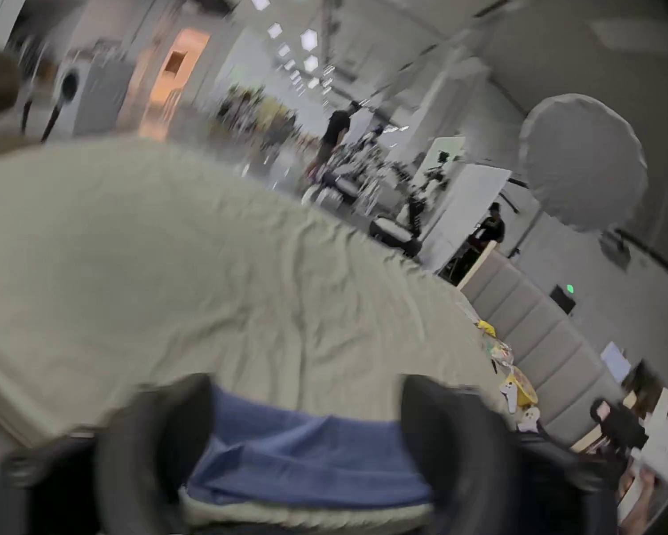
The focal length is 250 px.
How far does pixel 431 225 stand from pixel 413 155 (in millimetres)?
2726

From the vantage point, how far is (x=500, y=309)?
1.144m

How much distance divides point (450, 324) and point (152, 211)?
1.027m

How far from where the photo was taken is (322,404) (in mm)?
327

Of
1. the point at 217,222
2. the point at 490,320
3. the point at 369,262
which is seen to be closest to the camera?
the point at 217,222

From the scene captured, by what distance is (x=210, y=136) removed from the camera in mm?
3863

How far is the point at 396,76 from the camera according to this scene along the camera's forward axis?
601.6cm

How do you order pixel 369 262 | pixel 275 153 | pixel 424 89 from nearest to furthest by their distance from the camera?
pixel 369 262, pixel 275 153, pixel 424 89

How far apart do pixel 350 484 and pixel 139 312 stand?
13.80 inches

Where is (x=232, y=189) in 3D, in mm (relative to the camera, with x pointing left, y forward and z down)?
(348, 800, -270)

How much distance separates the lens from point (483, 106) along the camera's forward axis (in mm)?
5320

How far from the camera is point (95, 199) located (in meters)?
0.353

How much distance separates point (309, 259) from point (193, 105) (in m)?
7.126

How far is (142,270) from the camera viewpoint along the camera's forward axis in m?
0.317

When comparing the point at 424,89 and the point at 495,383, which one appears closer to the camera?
the point at 495,383

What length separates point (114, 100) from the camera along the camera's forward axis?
1368 millimetres

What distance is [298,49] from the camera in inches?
208.82

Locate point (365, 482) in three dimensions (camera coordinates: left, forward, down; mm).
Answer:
(-48, 246, 274)

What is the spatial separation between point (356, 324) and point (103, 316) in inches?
18.57

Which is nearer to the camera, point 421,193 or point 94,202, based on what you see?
point 94,202

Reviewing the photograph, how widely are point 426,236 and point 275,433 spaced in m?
3.957

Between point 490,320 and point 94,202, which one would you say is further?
point 490,320

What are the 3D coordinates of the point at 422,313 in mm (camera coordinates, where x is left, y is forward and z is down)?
(-307, 838, 157)
